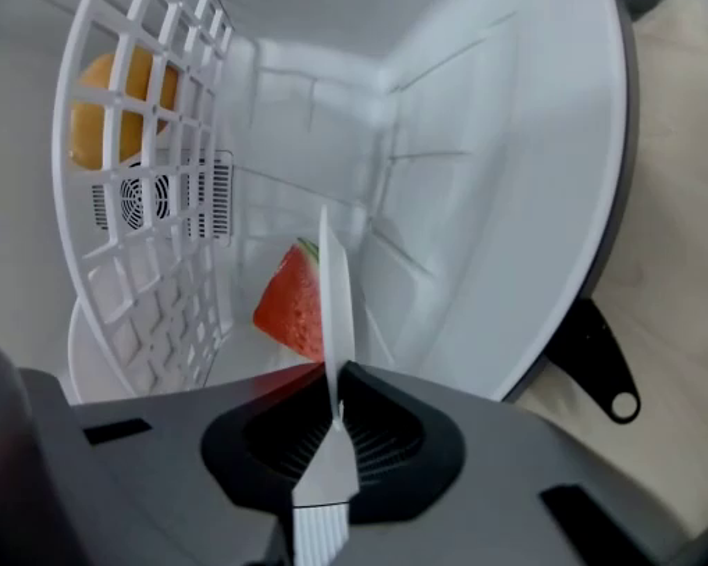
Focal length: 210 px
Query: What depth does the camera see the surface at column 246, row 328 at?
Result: 26.8 centimetres
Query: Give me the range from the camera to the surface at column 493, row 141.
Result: 6.8 centimetres
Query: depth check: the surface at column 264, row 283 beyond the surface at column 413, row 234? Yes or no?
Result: Yes
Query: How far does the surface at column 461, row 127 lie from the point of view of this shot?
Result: 8.4 centimetres
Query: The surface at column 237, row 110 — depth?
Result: 15.0 centimetres
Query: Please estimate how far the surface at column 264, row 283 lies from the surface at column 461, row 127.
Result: 24.4 centimetres
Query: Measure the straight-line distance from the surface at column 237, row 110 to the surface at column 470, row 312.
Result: 25.2 centimetres
